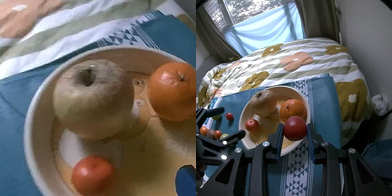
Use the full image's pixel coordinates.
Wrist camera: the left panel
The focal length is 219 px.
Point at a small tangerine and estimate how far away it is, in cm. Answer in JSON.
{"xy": [92, 174], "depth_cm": 16.3}
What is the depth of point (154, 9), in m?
0.612
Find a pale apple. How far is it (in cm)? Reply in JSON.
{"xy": [94, 102], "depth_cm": 16.9}
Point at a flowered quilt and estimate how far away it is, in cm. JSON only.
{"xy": [15, 10], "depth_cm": 66.4}
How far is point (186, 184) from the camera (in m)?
0.095
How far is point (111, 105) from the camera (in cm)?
17.1
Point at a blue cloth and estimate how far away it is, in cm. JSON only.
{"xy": [0, 134], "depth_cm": 22.8}
